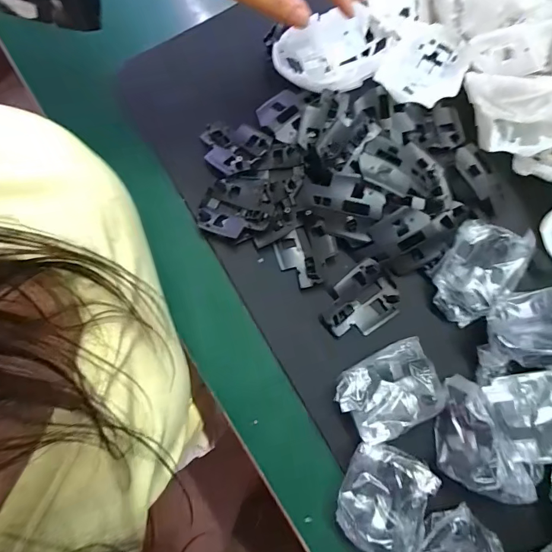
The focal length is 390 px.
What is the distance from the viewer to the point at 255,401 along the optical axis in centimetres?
36.4

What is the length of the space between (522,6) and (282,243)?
0.269 m

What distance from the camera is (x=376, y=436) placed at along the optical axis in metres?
0.295

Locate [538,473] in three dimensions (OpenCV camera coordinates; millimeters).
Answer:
(179, 134, 259)

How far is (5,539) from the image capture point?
0.610ft

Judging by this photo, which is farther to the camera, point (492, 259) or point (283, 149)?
point (283, 149)

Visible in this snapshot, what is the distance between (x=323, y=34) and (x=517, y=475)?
0.395m

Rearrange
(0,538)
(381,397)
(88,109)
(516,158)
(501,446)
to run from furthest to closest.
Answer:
(88,109)
(516,158)
(381,397)
(501,446)
(0,538)

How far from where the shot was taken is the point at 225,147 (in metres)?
0.367

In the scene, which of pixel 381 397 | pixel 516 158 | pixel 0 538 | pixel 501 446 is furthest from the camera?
pixel 516 158

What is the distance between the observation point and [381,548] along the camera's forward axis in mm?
277

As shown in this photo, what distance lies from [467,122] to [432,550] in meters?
0.356

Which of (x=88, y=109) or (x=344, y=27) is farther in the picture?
(x=88, y=109)

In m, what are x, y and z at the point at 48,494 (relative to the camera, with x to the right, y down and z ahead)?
(-0.108, 0.104, 0.204)

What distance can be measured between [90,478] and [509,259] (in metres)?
0.318

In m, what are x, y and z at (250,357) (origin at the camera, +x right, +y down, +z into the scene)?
(-0.022, 0.075, 0.374)

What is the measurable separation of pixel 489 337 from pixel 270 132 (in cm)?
25.4

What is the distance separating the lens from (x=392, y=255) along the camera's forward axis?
31.9cm

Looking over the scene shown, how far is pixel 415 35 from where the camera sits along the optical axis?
0.347m

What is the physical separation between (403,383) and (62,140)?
0.967ft

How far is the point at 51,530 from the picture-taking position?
201 mm

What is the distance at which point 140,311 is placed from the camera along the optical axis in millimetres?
240

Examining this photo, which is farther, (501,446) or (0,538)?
(501,446)
